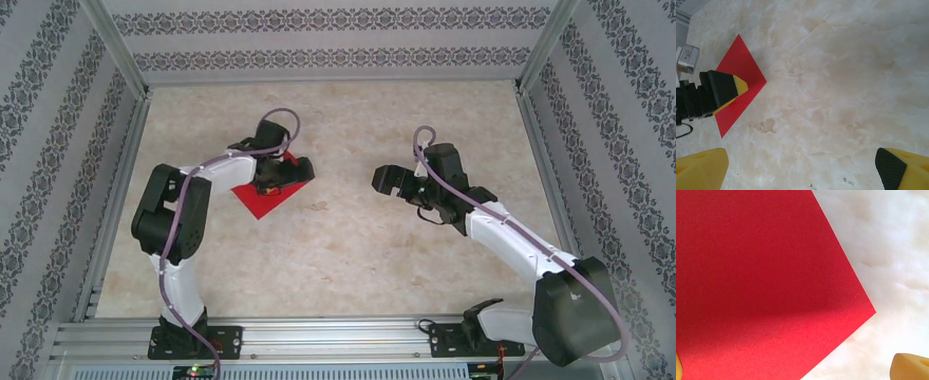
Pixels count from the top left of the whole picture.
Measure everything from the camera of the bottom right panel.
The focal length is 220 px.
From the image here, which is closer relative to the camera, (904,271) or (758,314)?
(758,314)

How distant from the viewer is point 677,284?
0.282 feet

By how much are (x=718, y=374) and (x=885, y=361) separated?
101mm

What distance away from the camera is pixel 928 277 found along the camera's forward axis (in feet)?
0.475

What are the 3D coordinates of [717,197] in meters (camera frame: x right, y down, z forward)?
(-0.035, -0.037, 0.087)

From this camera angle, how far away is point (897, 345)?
0.143 meters

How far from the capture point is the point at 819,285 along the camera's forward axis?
11.2cm

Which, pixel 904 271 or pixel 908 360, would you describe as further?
pixel 904 271

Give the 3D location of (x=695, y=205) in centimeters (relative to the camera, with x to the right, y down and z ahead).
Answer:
(-4.4, -3.3, 8.4)

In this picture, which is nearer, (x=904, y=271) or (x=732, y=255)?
(x=732, y=255)

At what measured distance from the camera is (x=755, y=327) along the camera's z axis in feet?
0.335

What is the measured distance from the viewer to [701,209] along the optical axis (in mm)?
85

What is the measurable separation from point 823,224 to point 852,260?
0.025 metres

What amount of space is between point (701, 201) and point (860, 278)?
0.088 m

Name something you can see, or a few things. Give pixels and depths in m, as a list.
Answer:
- sheet (720, 272): 0.092 m

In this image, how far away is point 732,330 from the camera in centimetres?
9.8

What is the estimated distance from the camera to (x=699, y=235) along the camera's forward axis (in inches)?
3.41

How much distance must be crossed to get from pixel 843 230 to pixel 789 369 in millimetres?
77
